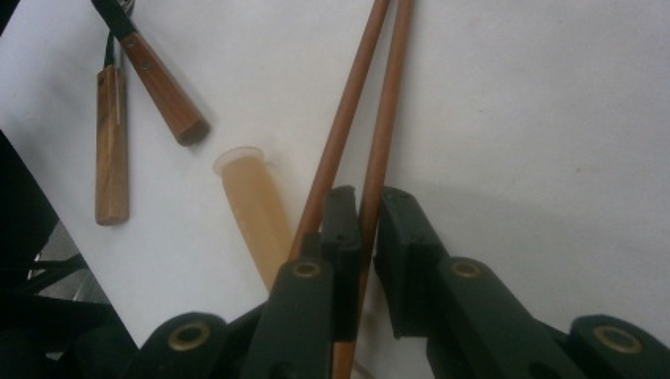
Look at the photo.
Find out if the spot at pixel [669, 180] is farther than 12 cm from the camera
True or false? false
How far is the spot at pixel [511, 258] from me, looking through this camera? Approximately 9.7 cm.
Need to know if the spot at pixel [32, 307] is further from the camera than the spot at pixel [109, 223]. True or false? true
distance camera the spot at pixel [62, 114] 24.5 cm.
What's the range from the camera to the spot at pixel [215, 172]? Close to 15.5 cm.
